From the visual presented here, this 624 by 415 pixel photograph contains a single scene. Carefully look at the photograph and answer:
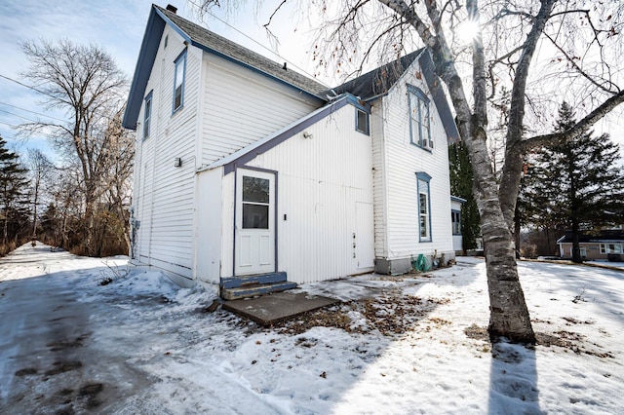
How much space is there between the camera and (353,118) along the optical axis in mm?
9234

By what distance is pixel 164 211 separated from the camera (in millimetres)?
8203

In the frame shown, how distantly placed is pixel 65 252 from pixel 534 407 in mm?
29078

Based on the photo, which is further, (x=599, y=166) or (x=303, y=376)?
(x=599, y=166)

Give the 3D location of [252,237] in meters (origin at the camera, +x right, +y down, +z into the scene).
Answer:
(-1.35, 0.67, 6.10)

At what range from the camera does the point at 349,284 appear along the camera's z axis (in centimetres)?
711

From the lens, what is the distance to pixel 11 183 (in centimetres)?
3089

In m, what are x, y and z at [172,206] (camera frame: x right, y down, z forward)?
(-3.99, -0.04, 7.71)

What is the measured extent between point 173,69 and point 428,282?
10240mm

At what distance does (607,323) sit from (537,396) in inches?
118

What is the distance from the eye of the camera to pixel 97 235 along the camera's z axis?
59.6 feet

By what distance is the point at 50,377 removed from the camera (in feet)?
8.89

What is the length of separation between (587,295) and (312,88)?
10240 millimetres

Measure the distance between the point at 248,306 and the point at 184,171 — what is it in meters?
4.14

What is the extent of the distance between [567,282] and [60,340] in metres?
11.1

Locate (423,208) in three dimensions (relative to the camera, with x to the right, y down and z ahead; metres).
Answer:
(4.76, 0.06, 11.54)

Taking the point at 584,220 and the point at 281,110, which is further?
the point at 584,220

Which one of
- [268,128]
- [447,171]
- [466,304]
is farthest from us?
[447,171]

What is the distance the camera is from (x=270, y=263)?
6.36m

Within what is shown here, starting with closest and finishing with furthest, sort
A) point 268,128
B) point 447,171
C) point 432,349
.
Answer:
1. point 432,349
2. point 268,128
3. point 447,171

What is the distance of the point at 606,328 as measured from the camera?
3.79 metres

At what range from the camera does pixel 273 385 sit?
8.34 ft

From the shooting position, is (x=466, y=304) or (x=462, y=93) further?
(x=466, y=304)
